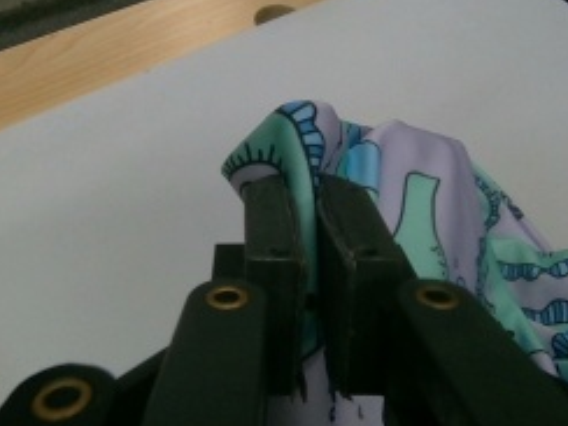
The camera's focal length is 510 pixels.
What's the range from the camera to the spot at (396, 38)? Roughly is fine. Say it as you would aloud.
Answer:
Forty-three centimetres.
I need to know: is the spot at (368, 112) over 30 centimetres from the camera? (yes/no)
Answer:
Yes.
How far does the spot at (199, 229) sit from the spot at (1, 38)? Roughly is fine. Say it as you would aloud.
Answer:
One hundred seventeen centimetres.
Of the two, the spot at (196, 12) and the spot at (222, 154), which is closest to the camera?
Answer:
The spot at (222, 154).
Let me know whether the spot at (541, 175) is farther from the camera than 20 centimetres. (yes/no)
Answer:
Yes.
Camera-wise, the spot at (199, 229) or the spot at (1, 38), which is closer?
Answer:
The spot at (199, 229).
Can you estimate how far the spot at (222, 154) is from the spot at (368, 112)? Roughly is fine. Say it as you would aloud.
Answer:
Twelve centimetres.
